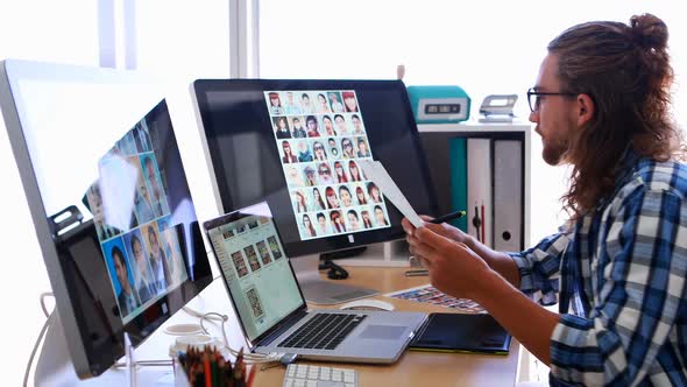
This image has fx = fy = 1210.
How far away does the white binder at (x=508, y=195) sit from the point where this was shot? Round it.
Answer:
about 3.2 meters
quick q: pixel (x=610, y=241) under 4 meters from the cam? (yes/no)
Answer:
yes
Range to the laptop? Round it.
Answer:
about 2.5 meters
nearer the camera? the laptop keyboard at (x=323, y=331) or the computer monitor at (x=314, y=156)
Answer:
the laptop keyboard
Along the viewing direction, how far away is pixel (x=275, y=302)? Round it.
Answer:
about 2.5 meters
